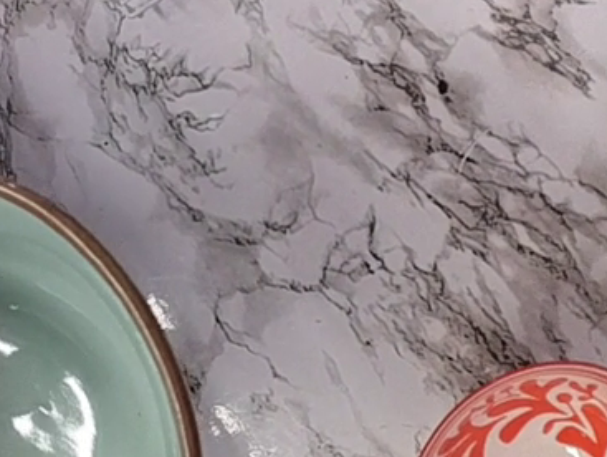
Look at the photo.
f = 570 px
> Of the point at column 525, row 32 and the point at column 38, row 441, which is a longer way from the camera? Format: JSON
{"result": "point at column 525, row 32"}
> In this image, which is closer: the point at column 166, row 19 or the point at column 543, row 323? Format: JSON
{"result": "point at column 543, row 323"}
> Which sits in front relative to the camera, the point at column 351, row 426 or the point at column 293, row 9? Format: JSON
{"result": "point at column 351, row 426"}
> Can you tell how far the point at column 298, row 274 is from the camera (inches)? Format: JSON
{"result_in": 12}
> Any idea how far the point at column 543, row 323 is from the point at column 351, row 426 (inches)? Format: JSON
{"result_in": 4}
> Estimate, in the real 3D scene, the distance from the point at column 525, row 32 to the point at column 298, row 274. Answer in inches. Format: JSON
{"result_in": 7}
